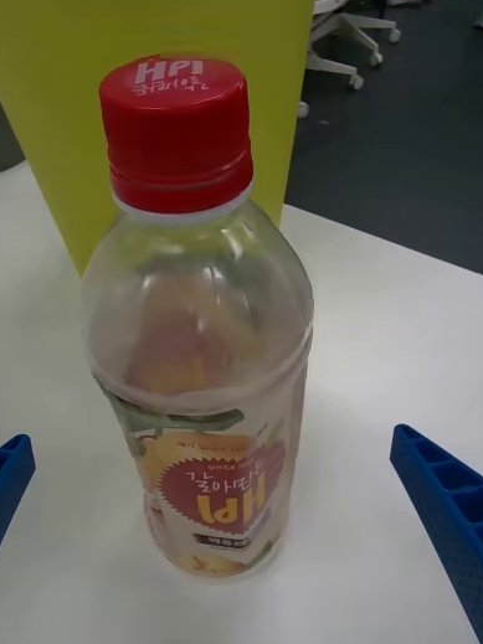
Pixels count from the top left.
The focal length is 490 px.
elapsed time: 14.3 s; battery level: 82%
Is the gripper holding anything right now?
No, its blue fingers are open on either side and aren't touching anything.
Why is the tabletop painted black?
The tabletop isn't black; it's white.
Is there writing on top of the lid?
Yes, there is.
Hey, which is nearer the camera, the plastic bottle at (201, 336) or the spot at pixel (474, 156)?
the plastic bottle at (201, 336)
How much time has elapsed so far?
The elapsed time is 14.3 s.
I'd like to know the distance between the spot at pixel (411, 98) and the plastic bottle at (201, 336). No need to be exact.
roughly 273 centimetres
